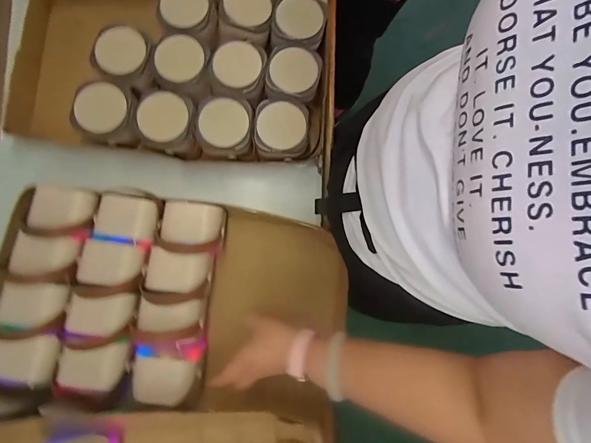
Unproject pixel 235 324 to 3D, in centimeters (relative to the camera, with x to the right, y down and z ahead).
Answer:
(-10.2, 17.2, 57.8)

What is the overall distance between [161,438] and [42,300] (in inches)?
10.00

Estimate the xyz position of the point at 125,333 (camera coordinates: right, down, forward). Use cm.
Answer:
(-23.5, 15.5, 47.6)

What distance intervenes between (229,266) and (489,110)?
476 millimetres

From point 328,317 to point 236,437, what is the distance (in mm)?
231

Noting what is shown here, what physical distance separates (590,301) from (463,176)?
0.093 meters

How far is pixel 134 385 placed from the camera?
471mm

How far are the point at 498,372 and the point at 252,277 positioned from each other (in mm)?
386

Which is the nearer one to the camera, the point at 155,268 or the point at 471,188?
the point at 471,188

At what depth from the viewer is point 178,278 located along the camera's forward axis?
1.602 feet

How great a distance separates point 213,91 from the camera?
0.543m

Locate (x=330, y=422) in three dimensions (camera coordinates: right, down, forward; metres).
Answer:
(0.050, 0.294, 0.512)

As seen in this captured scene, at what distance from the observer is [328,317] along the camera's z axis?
609mm

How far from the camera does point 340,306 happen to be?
0.613 m

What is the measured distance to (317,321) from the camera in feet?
1.992

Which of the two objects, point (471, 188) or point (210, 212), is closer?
point (471, 188)

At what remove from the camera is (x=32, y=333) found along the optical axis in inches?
18.24

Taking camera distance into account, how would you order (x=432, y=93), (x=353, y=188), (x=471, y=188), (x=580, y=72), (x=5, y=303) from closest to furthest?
1. (x=580, y=72)
2. (x=471, y=188)
3. (x=432, y=93)
4. (x=353, y=188)
5. (x=5, y=303)

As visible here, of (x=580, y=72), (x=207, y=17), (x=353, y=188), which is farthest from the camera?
(x=207, y=17)

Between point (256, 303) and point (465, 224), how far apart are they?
44.6 cm

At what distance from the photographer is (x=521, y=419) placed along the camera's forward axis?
0.295m

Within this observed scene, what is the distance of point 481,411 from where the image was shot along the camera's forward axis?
314 millimetres

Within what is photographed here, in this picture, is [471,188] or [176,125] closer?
[471,188]
